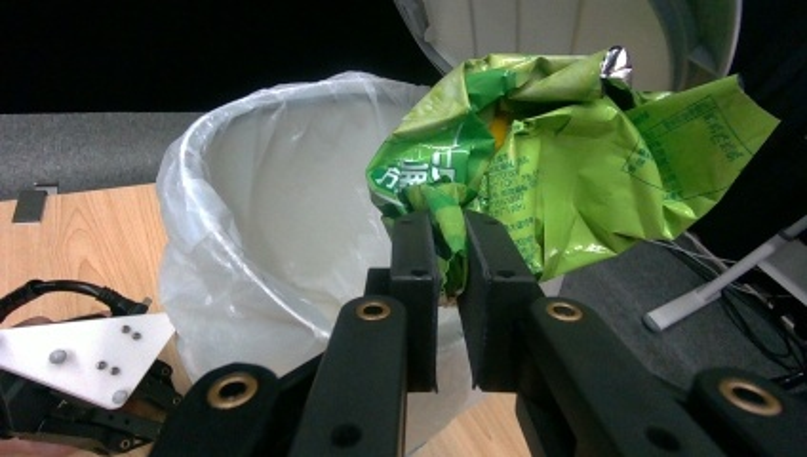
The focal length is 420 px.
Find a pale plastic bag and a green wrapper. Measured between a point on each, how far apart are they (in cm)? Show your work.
Pale plastic bag: pixel (278, 238), depth ≈ 32.9 cm
Green wrapper: pixel (615, 162), depth ≈ 11.5 cm
Difference across the image ≈ 16.1 cm
Depth difference = 32.9 - 11.5 = 21.4 cm
Total distance = √(difference across the image² + depth difference²) = √(16.1² + 21.4²) = 26.8 cm
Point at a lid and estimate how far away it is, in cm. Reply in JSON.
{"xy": [676, 35], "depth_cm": 13.2}
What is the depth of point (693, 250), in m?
1.852
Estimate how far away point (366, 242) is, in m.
0.371
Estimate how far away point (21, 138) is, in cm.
118.2
